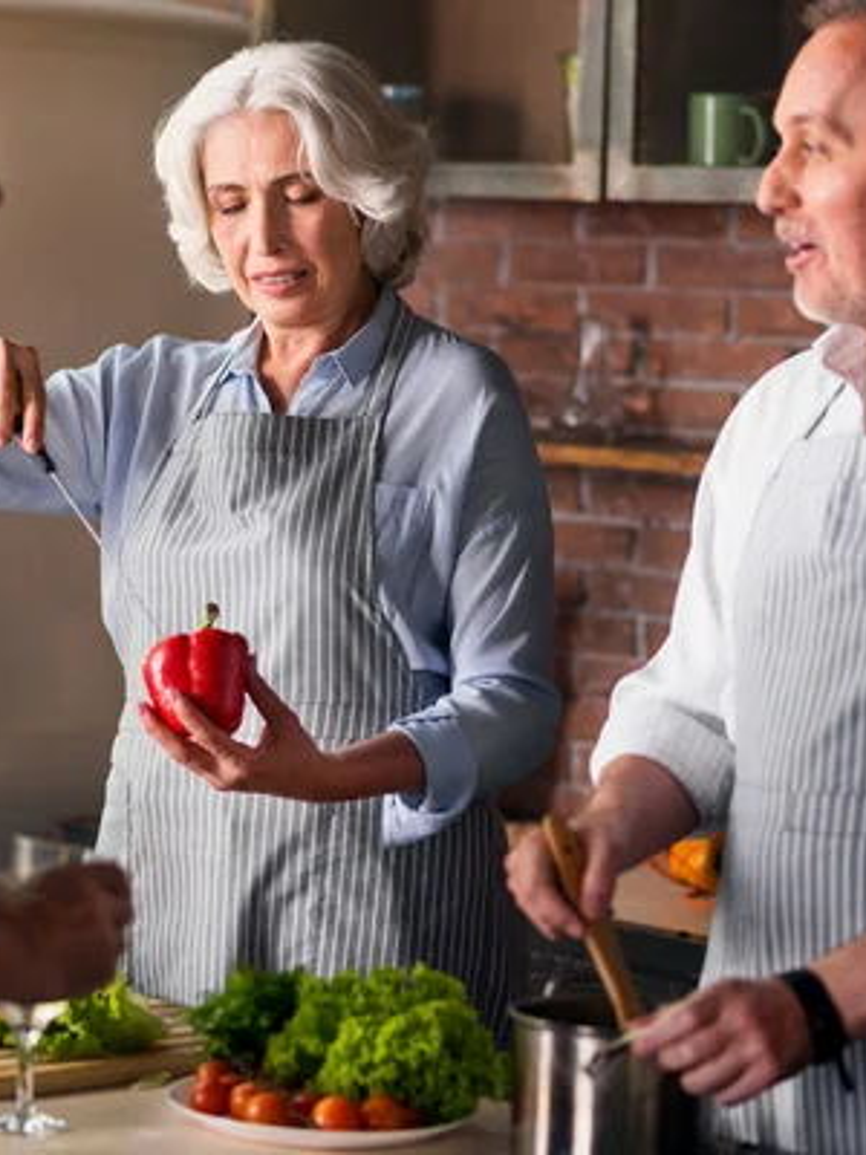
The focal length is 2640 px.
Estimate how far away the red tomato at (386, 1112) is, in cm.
216.0
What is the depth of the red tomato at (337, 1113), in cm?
216.0
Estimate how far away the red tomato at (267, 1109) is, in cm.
217.2
